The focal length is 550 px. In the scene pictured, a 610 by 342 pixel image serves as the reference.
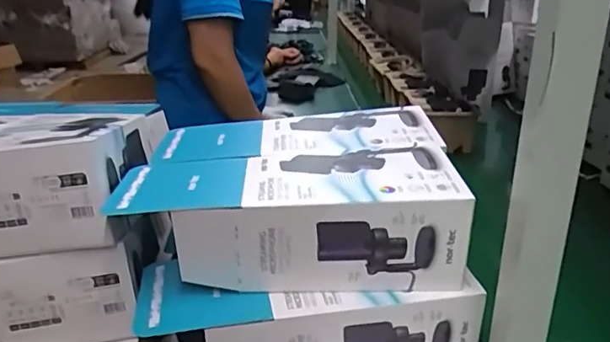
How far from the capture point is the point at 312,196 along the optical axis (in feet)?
1.791

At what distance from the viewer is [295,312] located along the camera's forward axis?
0.562 m

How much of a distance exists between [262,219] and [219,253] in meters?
0.061

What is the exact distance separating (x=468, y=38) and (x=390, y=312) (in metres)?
1.104

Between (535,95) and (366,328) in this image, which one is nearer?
(535,95)

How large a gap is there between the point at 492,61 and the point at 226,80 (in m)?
0.787

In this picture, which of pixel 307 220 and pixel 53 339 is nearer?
pixel 307 220

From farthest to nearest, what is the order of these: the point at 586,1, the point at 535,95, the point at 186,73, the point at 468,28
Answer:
the point at 468,28 → the point at 186,73 → the point at 535,95 → the point at 586,1

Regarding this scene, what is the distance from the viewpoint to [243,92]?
3.645ft

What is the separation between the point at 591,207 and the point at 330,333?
0.781 m

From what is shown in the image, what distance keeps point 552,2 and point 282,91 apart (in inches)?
56.68

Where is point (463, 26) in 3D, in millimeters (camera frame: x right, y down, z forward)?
(432, -393, 1481)

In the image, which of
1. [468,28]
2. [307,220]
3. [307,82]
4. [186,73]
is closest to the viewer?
[307,220]

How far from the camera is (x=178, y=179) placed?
0.617m

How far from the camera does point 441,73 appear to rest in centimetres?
162.3

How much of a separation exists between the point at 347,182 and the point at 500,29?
113.9cm

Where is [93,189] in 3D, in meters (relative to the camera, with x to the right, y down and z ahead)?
(-0.217, 0.018, 0.575)

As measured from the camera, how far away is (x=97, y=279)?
608 mm

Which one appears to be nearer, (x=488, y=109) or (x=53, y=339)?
(x=53, y=339)

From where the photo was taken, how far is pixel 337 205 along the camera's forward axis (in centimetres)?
53.7

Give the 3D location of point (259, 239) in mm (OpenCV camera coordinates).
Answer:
(-44, 68, 550)

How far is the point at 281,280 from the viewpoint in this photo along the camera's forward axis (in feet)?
1.906

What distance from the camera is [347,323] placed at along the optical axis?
571 millimetres
